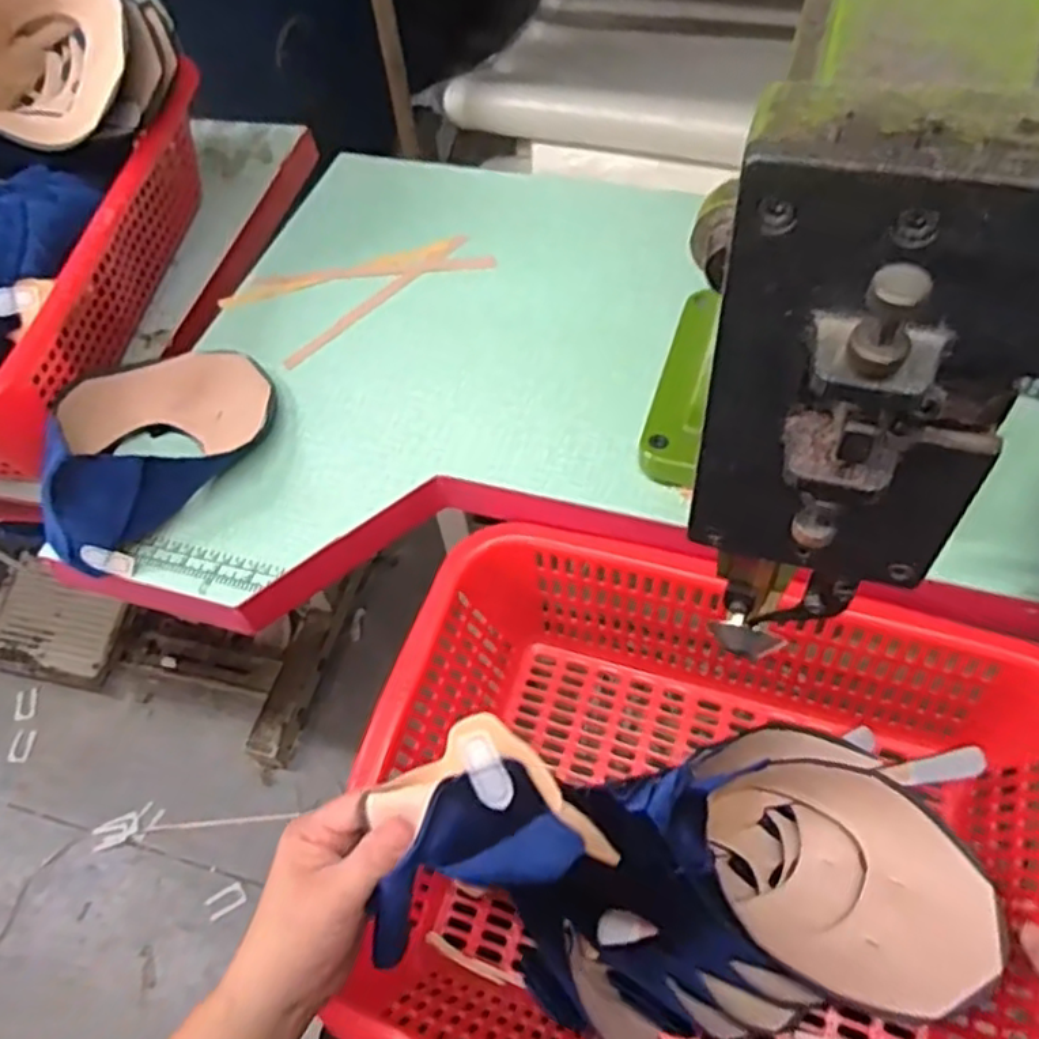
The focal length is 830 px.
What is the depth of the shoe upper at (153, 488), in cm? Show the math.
Edges: (49, 546), (242, 353)
True size: about 19.5 cm
Size in the image = sqrt((242 - 49)^2 + (546 - 353)^2) = 273 px
Depth = focal length * true size / size in the image = 830 * 19.5 / 273 = 59.3 cm
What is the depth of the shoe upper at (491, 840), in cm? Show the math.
Edges: (371, 959), (615, 849)
True size: about 13.0 cm
Size in the image = sqrt((615 - 371)^2 + (959 - 849)^2) = 268 px
Depth = focal length * true size / size in the image = 830 * 13.0 / 268 = 40.3 cm
